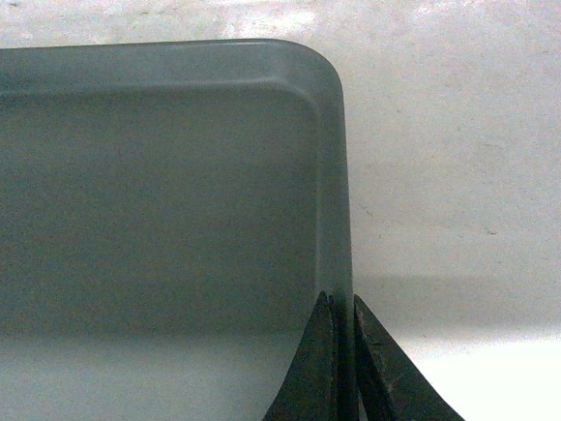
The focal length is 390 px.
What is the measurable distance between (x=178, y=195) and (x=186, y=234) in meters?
0.017

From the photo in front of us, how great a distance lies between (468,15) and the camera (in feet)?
0.639

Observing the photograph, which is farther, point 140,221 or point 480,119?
point 480,119

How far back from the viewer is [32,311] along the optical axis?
11.4 cm

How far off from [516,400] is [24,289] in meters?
0.140

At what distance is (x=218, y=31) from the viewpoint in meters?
0.210

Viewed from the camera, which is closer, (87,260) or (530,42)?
(87,260)

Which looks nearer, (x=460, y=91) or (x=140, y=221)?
(x=140, y=221)

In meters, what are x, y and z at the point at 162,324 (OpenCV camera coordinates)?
(-0.033, 0.032, 0.107)

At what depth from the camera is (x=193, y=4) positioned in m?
0.226

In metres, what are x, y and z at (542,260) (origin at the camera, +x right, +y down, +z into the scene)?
(0.080, 0.015, 0.113)

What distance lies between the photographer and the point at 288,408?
0.063 meters

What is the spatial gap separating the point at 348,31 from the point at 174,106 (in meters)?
0.103

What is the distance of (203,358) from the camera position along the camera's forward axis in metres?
0.101

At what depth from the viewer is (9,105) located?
180 mm

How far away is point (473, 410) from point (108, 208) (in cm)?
12.6

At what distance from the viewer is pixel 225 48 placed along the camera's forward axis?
0.160m
